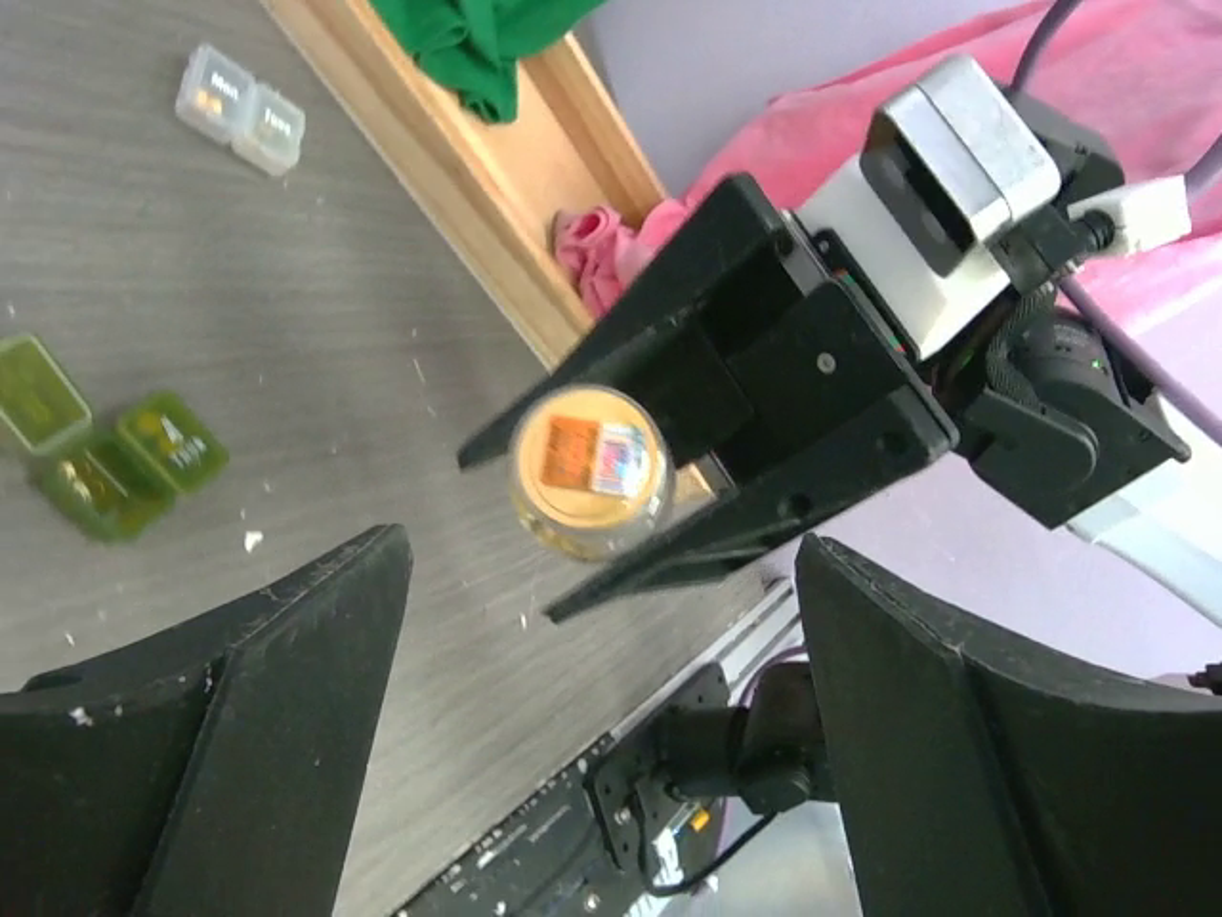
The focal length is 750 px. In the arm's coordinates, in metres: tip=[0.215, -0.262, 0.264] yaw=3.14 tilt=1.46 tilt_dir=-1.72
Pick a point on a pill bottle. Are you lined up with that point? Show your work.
Pill bottle: pixel (592, 472)
Where the gripper would land if lowered vertically: (78, 694)
Error right in the image: about 0.023 m
Error up in the image: about 0.033 m
Image right, in the arm's axes = (cos(yaw), sin(yaw)) = (cos(3.14), sin(3.14)) = (-1.000, 0.002)
Image up, in the arm's axes = (-sin(yaw), cos(yaw)) = (-0.002, -1.000)
Move = error right * image right + error up * image up = 0.023 * (-1.000, 0.002) + 0.033 * (-0.002, -1.000) = (-0.023, -0.033) m
New position = tip + move = (0.215, -0.262) + (-0.023, -0.033) = (0.192, -0.295) m
Length of the move = sqrt((-0.023)^2 + (-0.033)^2) = 0.040 m
Lined up (within 0.02 m)? 0.040 >= 0.02, so no
